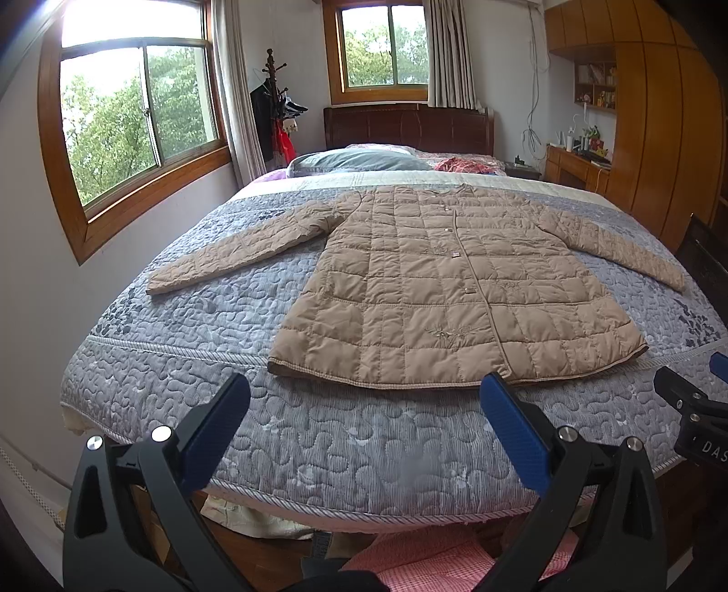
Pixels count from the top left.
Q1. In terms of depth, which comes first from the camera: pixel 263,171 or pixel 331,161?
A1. pixel 331,161

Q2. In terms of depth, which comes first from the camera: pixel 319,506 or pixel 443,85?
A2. pixel 319,506

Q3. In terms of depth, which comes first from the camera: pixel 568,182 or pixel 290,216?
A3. pixel 290,216

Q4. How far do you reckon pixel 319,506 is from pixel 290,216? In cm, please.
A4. 56.0

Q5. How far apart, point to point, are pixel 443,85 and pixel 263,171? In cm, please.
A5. 197.5

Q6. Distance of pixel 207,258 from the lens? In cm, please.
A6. 51.9

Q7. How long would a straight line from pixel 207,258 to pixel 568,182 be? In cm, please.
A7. 314.5

